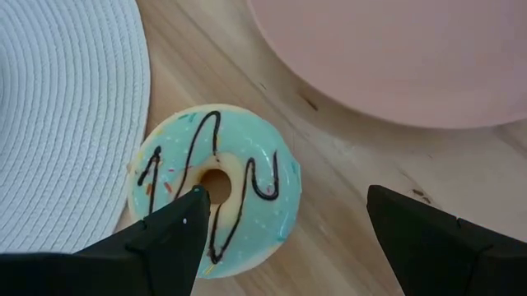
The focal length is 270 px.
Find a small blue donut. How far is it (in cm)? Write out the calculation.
Position in the image: (215, 136)
Opposite edges: (156, 128), (281, 243)
Apparent size = sqrt((281 - 156)^2 + (243 - 128)^2) = 170 px
Real size ≈ 7.8 cm
Distance = focal length * real size / apparent size = 270 * 7.8 / 170 = 12.4 cm
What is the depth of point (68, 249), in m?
0.142
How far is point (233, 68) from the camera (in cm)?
15.8
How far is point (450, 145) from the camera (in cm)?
13.9
